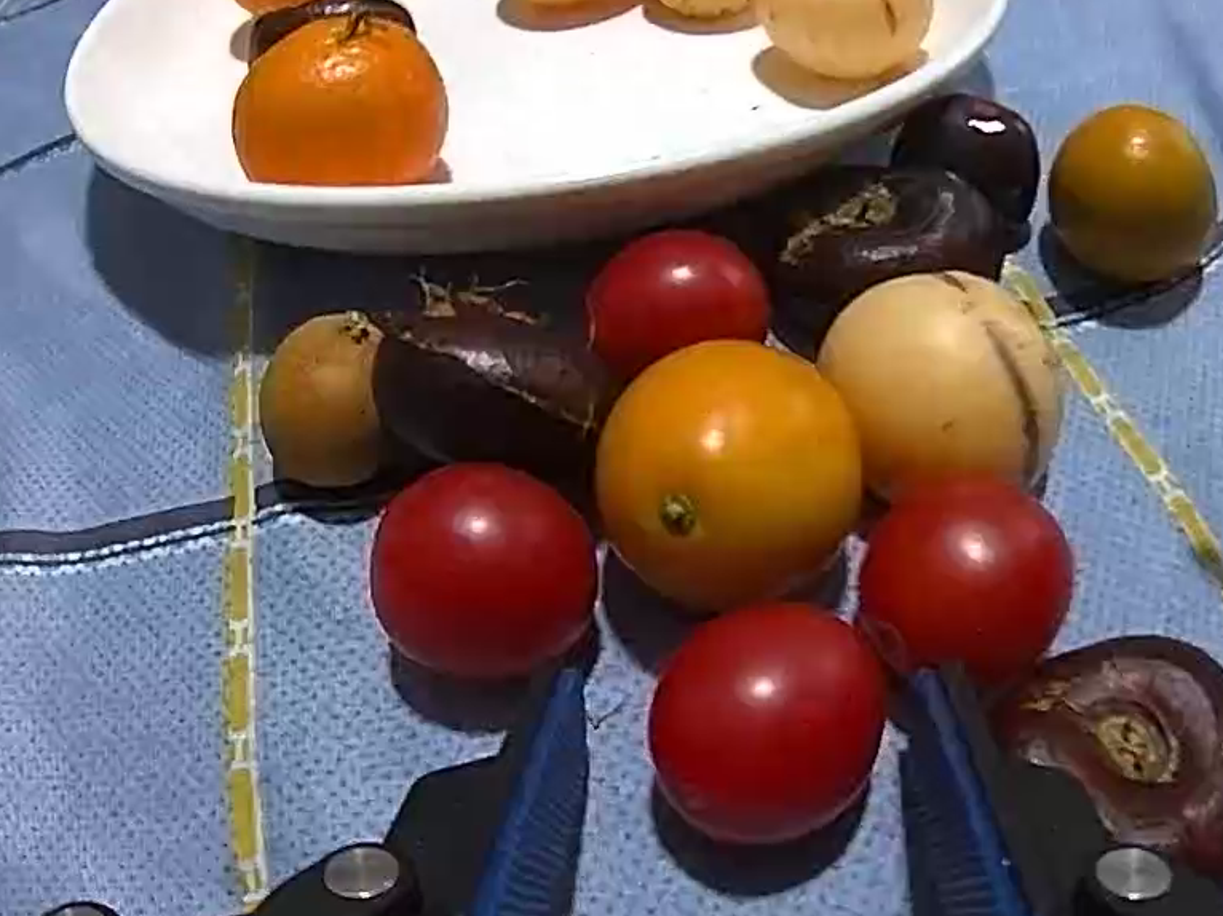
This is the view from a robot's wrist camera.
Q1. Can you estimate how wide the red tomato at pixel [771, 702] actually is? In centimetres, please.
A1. 2.7 cm wide.

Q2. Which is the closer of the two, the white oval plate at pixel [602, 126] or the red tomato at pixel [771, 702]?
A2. The closer one is the red tomato.

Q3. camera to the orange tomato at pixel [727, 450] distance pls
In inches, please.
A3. Maybe 4.9 in.

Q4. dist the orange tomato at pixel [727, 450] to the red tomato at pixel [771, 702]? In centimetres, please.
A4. Best guess: 3.3 cm.

